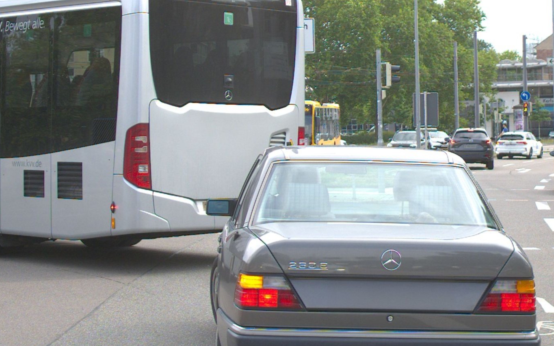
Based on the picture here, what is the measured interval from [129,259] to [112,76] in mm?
2418

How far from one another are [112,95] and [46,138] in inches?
44.1

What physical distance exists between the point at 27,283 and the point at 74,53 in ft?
19.3

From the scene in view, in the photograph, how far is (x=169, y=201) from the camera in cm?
1429

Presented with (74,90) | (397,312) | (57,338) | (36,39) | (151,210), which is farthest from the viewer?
(36,39)

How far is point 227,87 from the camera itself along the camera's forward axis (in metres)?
14.8

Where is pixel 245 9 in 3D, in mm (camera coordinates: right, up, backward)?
(-333, 1750, -14979)

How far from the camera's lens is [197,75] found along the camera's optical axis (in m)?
14.6

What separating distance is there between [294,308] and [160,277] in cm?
804

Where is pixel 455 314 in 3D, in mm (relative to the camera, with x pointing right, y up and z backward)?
(841, -661, -6536)

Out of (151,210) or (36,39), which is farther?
(36,39)

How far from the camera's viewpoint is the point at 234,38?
14.7m

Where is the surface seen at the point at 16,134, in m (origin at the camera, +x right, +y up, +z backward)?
(-3.01, 0.45, -16.18)

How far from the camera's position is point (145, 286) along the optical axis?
13774mm

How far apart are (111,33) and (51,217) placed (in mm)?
3189

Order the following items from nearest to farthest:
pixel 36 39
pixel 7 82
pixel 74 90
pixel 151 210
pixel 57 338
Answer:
pixel 57 338 → pixel 151 210 → pixel 74 90 → pixel 7 82 → pixel 36 39

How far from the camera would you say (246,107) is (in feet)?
49.4

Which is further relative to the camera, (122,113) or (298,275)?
(122,113)

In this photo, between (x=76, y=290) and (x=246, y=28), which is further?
(x=246, y=28)

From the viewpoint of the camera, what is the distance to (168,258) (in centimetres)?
1651

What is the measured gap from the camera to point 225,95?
14.7 m

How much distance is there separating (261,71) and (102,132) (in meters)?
1.83

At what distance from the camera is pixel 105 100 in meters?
15.0
